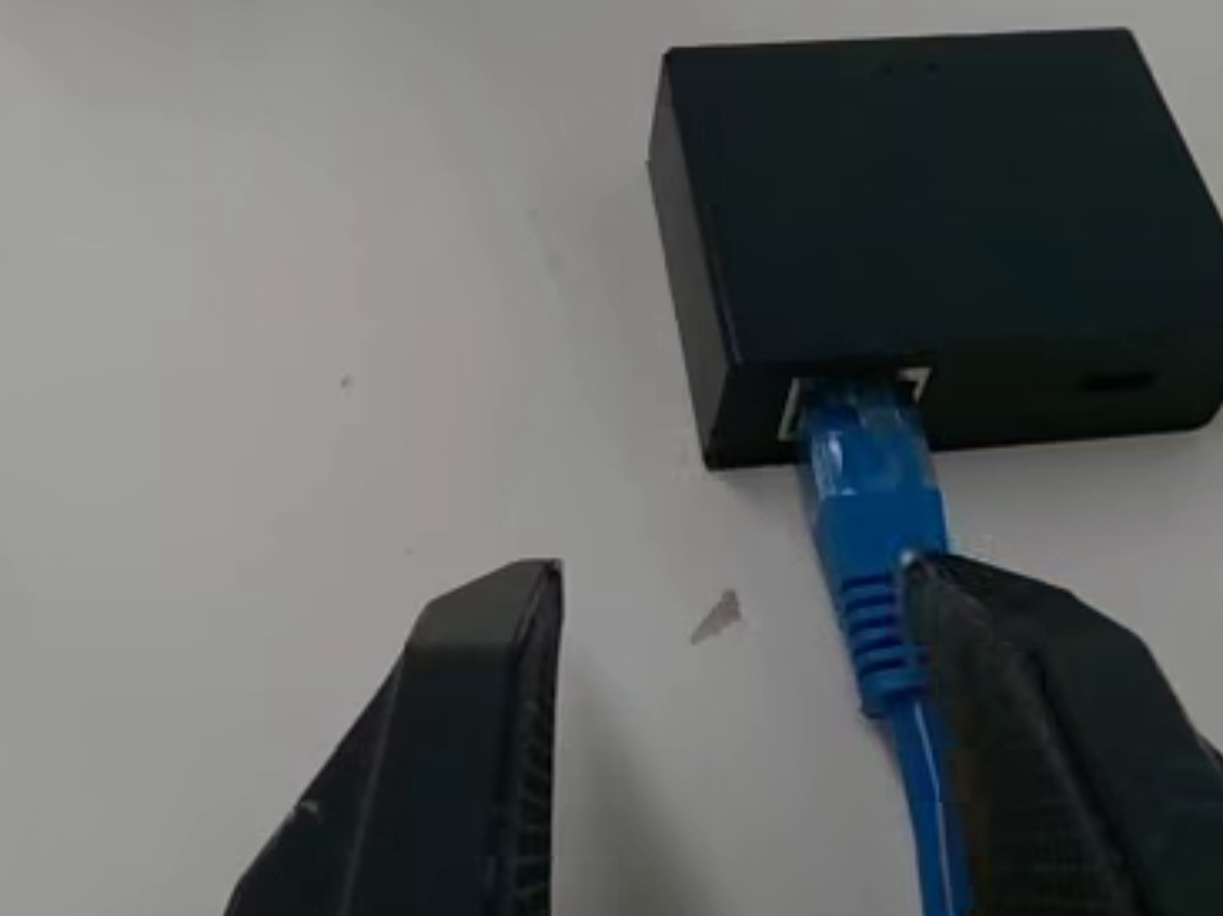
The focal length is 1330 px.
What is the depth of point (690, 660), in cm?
12.2
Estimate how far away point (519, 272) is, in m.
0.146
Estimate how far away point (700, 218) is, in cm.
12.8
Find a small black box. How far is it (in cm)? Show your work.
Position in the image: (970, 215)
Endpoints: (667, 260), (1217, 215)
Apparent size = √((1217 − 667)² + (260 − 215)²) = 552 px
True size ≈ 5.5 cm
Depth = focal length × true size / apparent size = 1330 × 5.5 / 552 = 13.3 cm
